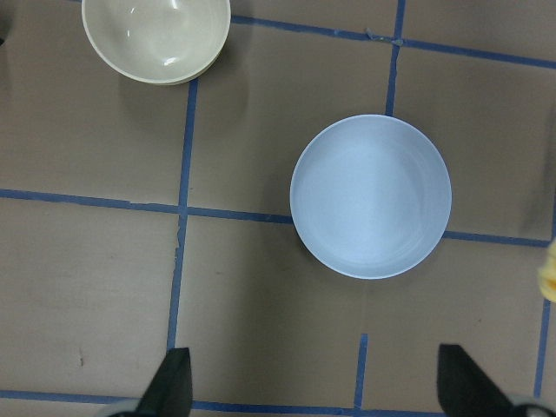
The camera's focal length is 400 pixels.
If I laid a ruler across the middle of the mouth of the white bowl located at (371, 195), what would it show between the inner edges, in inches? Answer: 7.6
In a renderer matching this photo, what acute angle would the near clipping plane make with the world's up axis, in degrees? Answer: 85
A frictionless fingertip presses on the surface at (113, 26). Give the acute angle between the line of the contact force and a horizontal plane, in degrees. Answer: 31
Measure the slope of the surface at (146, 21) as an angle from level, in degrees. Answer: 10
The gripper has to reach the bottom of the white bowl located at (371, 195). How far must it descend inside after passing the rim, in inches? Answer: 1.0
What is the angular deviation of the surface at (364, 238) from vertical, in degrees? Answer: 89
